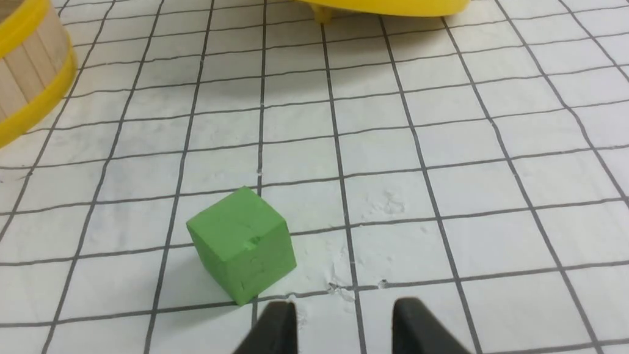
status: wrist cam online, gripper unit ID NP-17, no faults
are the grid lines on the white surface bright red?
No, the grid lines are dark, close to black.
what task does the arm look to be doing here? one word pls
Grasping
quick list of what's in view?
A block, two partly visible yellow-edged objects, dark gripper fingertips and a white surface with a dark grid.
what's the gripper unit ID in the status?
The gripper unit ID is NP-17.
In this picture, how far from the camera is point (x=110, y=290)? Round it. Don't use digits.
twenty-six centimetres
